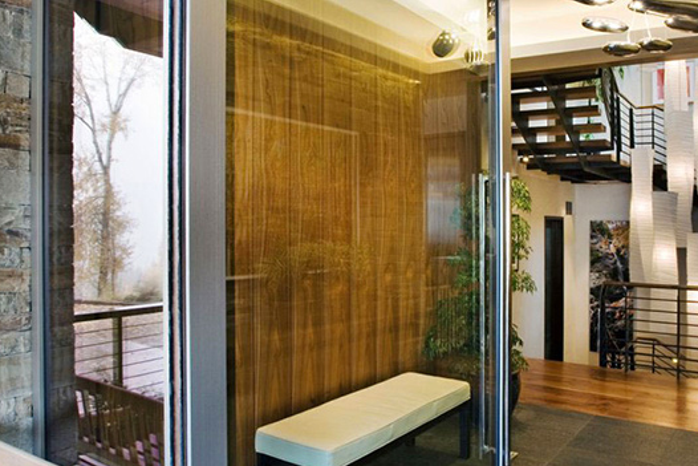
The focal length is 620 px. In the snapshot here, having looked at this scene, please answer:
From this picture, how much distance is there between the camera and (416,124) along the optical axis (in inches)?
83.5

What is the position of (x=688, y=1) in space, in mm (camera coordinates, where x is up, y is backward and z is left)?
(1125, -2813, -1650)

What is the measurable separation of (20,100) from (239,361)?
112 centimetres

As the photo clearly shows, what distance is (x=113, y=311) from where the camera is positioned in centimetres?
176

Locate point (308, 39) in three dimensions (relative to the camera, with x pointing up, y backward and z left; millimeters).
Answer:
(540, -1742, 105)

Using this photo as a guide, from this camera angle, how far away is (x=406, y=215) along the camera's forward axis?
210cm

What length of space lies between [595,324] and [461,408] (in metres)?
7.11

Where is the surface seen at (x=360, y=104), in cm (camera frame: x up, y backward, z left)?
(40, -192, -4)

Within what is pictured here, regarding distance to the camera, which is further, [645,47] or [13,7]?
[645,47]

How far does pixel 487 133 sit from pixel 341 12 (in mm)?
776

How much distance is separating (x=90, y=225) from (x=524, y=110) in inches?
213

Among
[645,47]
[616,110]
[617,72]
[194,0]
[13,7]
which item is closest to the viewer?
[194,0]

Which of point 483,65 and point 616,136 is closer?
point 483,65

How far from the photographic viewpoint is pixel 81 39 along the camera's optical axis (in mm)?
1909

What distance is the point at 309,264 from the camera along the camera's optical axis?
5.82 ft

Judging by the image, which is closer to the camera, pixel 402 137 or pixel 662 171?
pixel 402 137

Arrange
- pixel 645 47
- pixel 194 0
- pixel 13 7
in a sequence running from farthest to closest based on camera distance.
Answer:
pixel 645 47 → pixel 13 7 → pixel 194 0

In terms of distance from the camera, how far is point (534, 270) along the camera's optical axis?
7.81 meters

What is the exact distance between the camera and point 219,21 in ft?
4.59

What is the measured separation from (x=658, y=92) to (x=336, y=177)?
28.4 feet

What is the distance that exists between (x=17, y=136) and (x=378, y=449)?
1.46 m

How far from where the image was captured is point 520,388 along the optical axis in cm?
493

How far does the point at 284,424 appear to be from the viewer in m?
1.73
